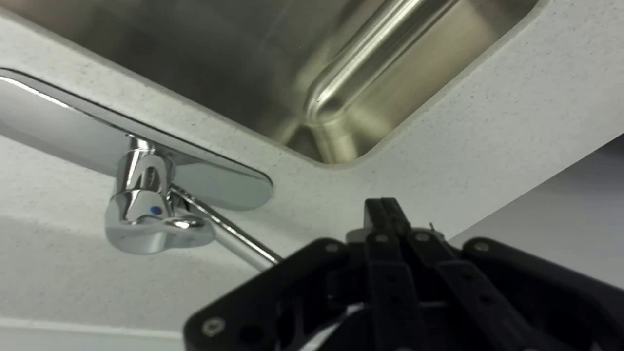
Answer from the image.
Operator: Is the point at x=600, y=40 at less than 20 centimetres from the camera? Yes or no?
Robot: No.
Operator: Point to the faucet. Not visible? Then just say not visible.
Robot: x=142, y=210
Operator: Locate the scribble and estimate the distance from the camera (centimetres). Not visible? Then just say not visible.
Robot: not visible
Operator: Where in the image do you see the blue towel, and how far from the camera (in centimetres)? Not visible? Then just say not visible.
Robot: not visible
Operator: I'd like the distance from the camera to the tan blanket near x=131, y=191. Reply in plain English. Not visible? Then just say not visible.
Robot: not visible
